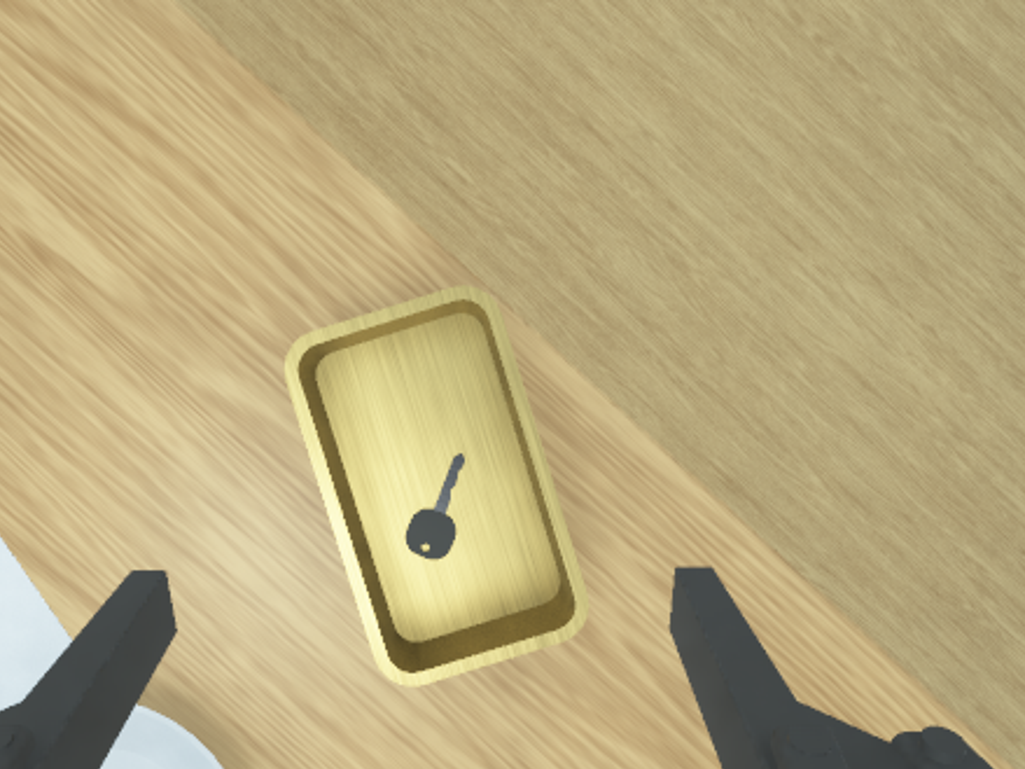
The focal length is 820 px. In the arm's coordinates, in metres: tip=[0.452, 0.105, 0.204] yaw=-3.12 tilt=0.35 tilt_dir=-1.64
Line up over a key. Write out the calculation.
Key: pixel (435, 520)
Where the gripper would land: (437, 478)
Error right in the picture: about -0.001 m
Error up in the picture: about -0.020 m
Picture right, in the arm's axes = (cos(yaw), sin(yaw)) = (cos(-3.12), sin(-3.12)) = (-1.000, -0.022)
Picture up, in the arm's axes = (-sin(yaw), cos(yaw)) = (0.022, -1.000)
Move = error right * picture right + error up * picture up = -0.001 * (-1.000, -0.022) + (-0.020) * (0.022, -1.000) = (0.001, 0.020) m
Target = tip + move = (0.452, 0.105) + (0.001, 0.020) = (0.453, 0.125) m
Length of the move = sqrt(0.001^2 + 0.020^2) = 0.02002 m
Lined up to begin with (within 0.02 m)? 0.02002 >= 0.02, so no
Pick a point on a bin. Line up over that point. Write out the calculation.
Bin: pixel (400, 463)
Where the gripper would land: (437, 478)
Error right in the picture: about -0.018 m
Error up in the picture: about 0.007 m
Picture right, in the arm's axes = (cos(yaw), sin(yaw)) = (cos(-3.12), sin(-3.12)) = (-1.000, -0.022)
Picture up, in the arm's axes = (-sin(yaw), cos(yaw)) = (0.022, -1.000)
Move = error right * picture right + error up * picture up = -0.018 * (-1.000, -0.022) + 0.007 * (0.022, -1.000) = (0.018, -0.007) m
Target = tip + move = (0.452, 0.105) + (0.018, -0.007) = (0.470, 0.098) m
Length of the move = sqrt(0.018^2 + (-0.007)^2) = 0.019 m
Lined up to begin with (within 0.02 m)? 0.019 < 0.02, so yes
